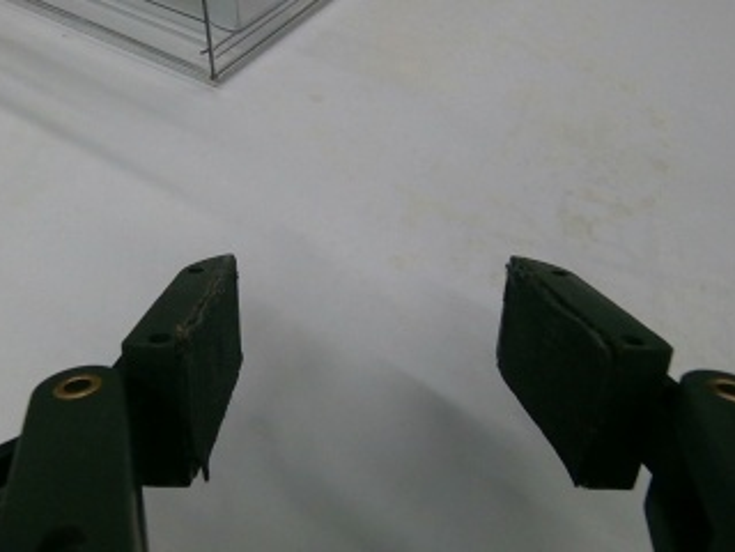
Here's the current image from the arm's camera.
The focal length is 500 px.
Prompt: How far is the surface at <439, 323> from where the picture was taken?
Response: 13.8cm, roughly.

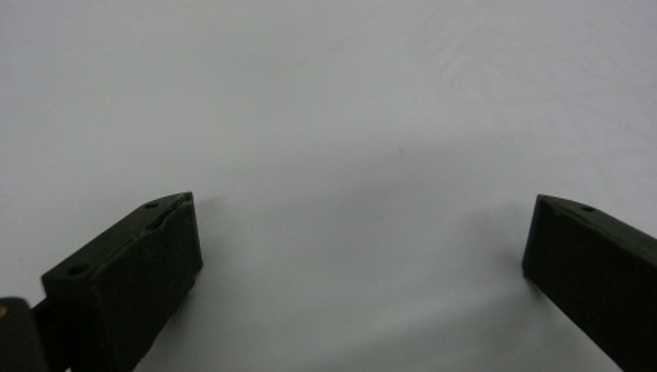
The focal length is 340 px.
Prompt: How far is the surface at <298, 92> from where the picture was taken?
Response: 13.3cm, roughly.

